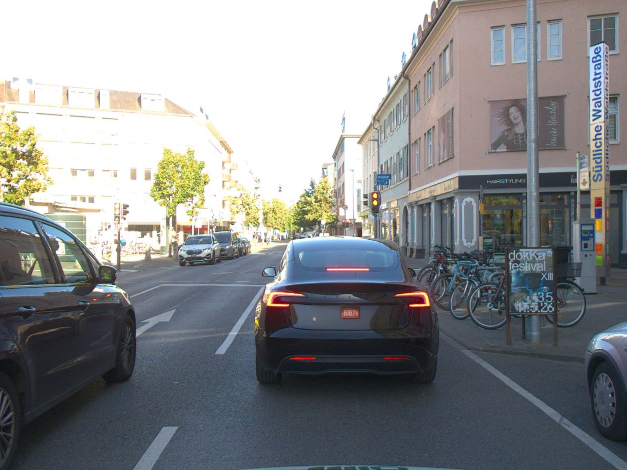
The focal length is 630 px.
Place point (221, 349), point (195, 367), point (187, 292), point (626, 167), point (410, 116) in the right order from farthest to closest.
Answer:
point (410, 116) → point (626, 167) → point (187, 292) → point (221, 349) → point (195, 367)

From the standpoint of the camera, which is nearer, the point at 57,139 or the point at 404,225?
the point at 404,225

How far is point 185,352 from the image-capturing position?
8237 millimetres

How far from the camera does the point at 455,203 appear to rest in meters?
27.7

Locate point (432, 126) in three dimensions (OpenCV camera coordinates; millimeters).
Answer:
(6231, -5408, 33019)

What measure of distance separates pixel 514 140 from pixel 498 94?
6.40ft

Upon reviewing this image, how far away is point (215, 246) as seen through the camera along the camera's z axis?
34.4 metres

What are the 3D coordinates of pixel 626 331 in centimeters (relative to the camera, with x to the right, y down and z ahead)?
(233, 69, 467)

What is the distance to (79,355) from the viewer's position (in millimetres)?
5108

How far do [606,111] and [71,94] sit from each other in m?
74.9

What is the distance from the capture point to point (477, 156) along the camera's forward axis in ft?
88.9

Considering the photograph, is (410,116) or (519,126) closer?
(519,126)

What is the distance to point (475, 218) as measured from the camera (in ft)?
88.6

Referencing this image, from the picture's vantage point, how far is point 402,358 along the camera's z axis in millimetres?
5687

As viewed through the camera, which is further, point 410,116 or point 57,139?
point 57,139

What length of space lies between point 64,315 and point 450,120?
85.3 feet

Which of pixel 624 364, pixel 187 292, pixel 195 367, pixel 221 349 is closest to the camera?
pixel 624 364

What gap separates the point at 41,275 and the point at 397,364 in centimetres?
305

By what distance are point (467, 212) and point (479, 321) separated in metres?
17.7

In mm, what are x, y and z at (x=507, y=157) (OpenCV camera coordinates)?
(8215, -3119, 26648)

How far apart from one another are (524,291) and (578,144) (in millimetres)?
19436

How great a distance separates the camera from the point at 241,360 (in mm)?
7653

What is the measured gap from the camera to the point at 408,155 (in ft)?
133
